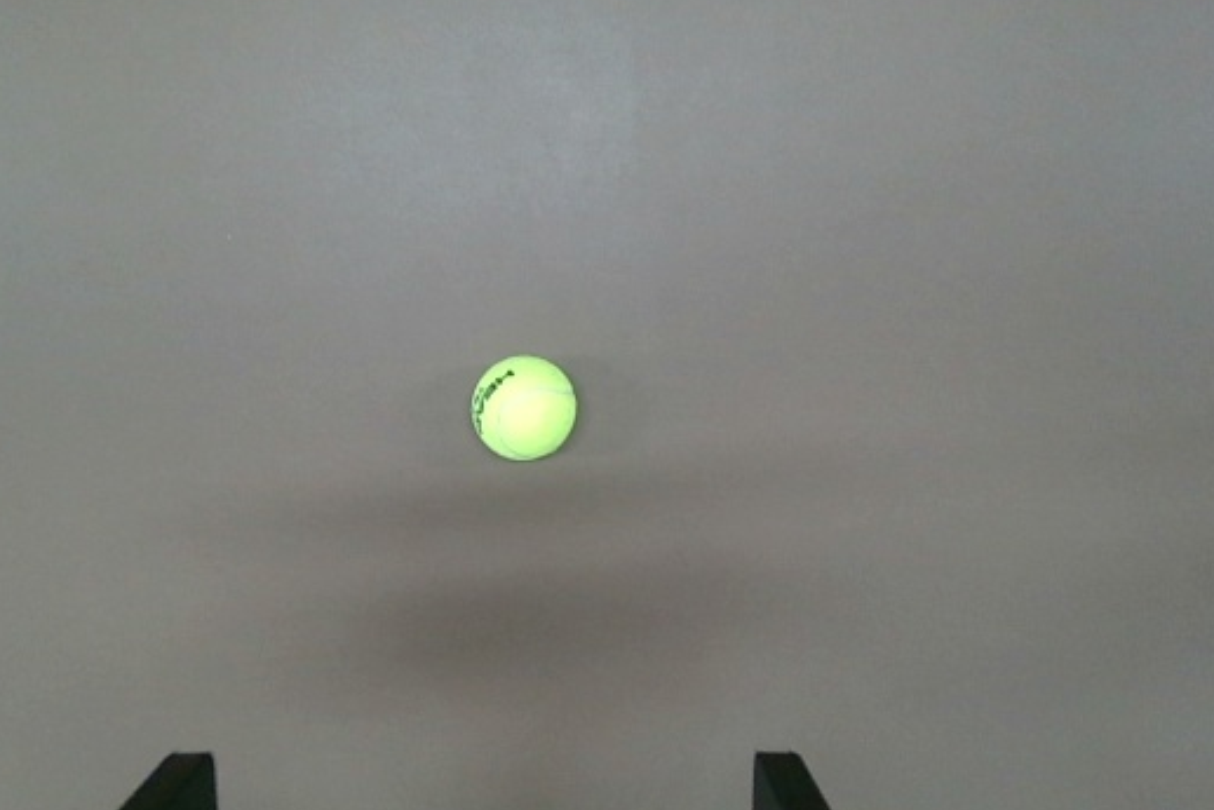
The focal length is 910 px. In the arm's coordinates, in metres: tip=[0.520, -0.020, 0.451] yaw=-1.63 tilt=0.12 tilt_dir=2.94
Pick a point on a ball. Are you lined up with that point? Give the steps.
Ball: at (524, 402)
Spot straight below the gripper: (538, 392)
Gap right in the image ~ -0.009 m
Gap up in the image ~ -0.007 m
Image right, in the arm's axes = (cos(yaw), sin(yaw)) = (cos(-1.63), sin(-1.63)) = (-0.059, -0.998)
Image up, in the arm's axes = (-sin(yaw), cos(yaw)) = (0.998, -0.059)
Move = gap right * image right + gap up * image up = -0.009 * (-0.059, -0.998) + (-0.007) * (0.998, -0.059) = (-0.006, 0.009) m
Target = tip + move = (0.520, -0.020) + (-0.006, 0.009) = (0.514, -0.011) m
Distance to move = sqrt((-0.006)**2 + 0.009**2) = 0.011 m
Lined up (within 0.02 m)? 0.011 < 0.02, so yes
